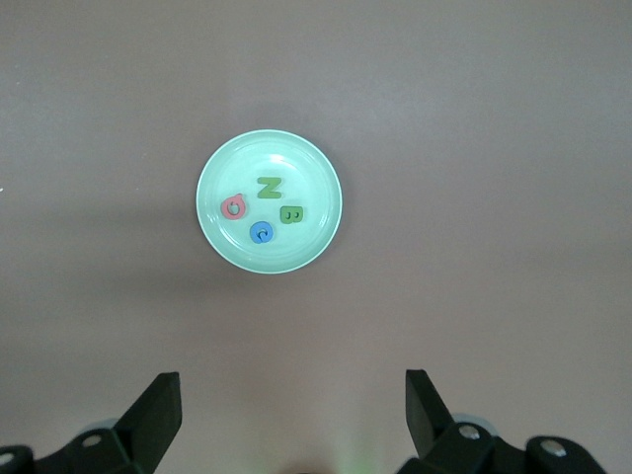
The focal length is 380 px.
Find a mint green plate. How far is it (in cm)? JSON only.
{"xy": [269, 199], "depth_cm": 54.2}
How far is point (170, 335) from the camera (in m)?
0.579
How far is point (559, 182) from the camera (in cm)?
56.8
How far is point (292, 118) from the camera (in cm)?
52.3
